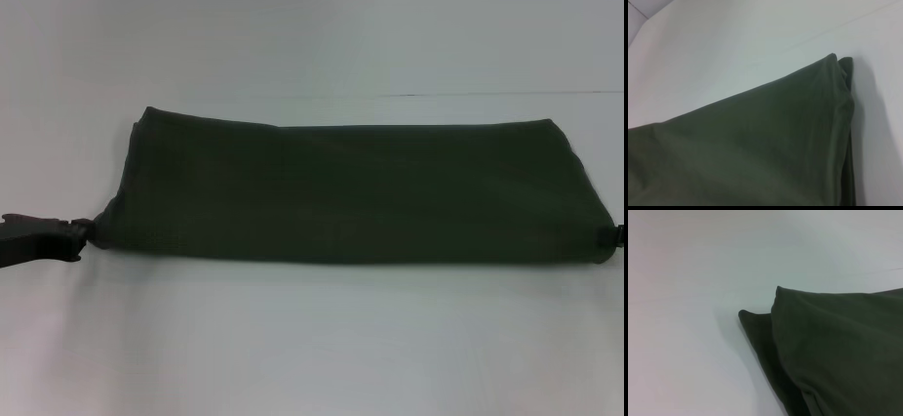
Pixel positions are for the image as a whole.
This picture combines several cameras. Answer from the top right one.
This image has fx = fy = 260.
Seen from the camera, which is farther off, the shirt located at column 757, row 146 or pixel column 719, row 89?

Pixel column 719, row 89.

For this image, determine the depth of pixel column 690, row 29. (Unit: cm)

74.5 centimetres.

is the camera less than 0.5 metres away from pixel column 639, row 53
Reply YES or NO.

NO.

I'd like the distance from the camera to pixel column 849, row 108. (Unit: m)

0.273 metres.

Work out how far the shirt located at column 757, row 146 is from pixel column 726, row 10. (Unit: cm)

45.6 centimetres.

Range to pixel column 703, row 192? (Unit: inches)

13.3 inches.

